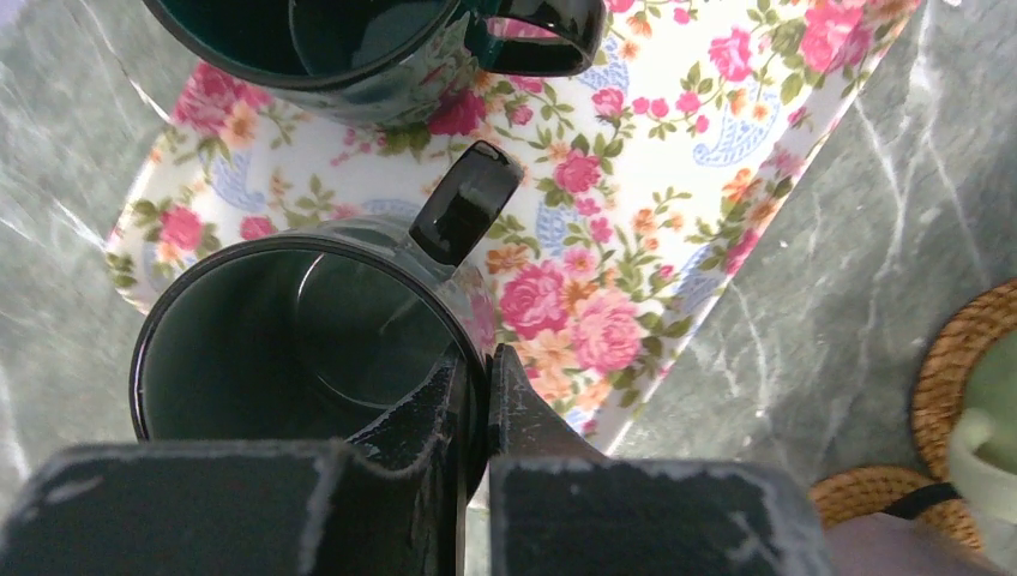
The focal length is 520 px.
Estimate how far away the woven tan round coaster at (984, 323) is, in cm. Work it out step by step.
True span ≈ 7.7 cm
Opposite edges: (920, 452), (997, 287)
Span in the image = sqrt((997 - 920)^2 + (452 - 287)^2) = 182 px
Distance = focal length * true span / span in the image = 520 * 7.7 / 182 = 22.0 cm
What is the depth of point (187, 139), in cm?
20.7
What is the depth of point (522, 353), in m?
0.219
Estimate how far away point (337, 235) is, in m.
0.125
